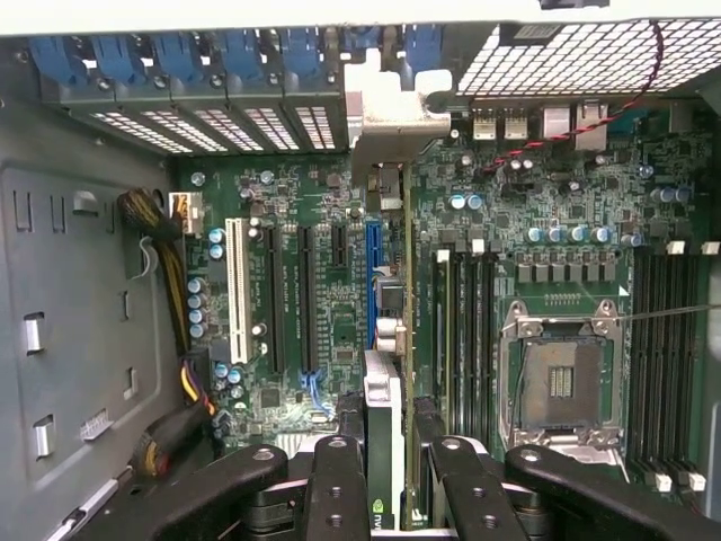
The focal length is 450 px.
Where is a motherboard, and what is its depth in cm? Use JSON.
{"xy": [549, 250], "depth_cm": 26.9}
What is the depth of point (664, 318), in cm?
27.2
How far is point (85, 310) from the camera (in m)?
0.18
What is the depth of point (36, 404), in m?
0.15
